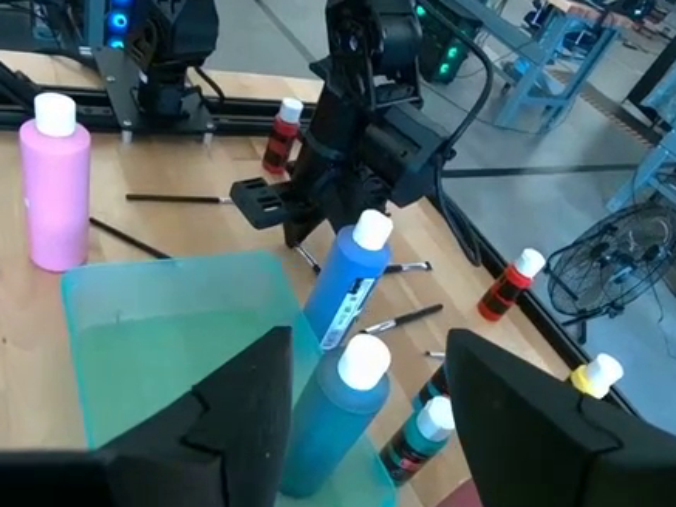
Suppose the image were accidentally flipped top-to-bottom. On which side of centre would the pink-red bottle near [54, 138] then be, left or right?
a: right
b: left
b
If you walked around to the far side and faced the camera, would the pink-red bottle near [54, 138] be on your left or right relative to the blue bottle near [347, 391]?
a: left
b: right
b
